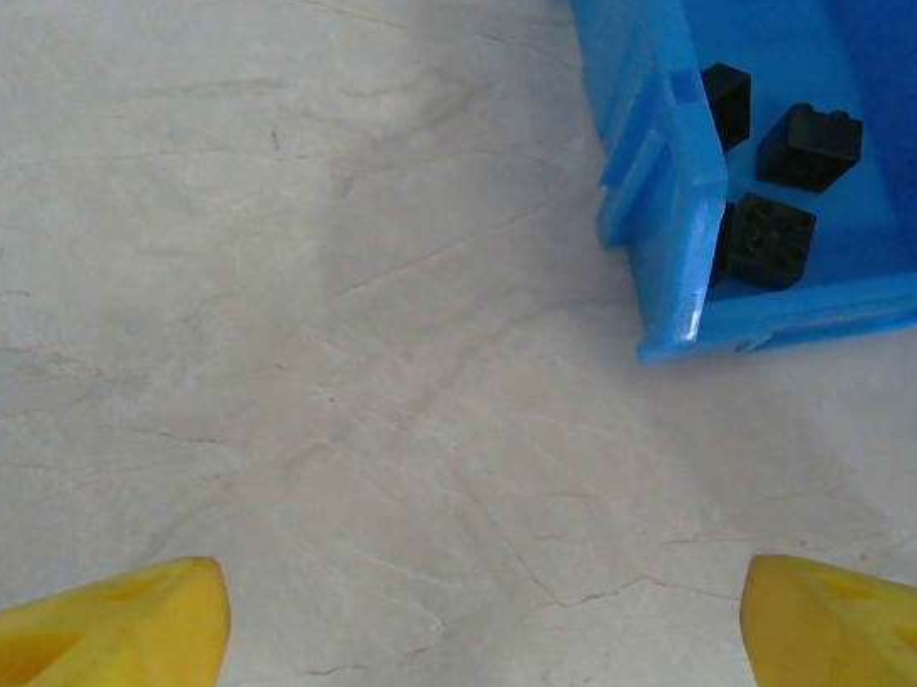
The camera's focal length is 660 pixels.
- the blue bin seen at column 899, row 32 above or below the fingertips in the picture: above
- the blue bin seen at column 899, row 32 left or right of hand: right
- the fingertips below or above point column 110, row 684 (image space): above
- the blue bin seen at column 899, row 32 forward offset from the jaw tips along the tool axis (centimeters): 23.5
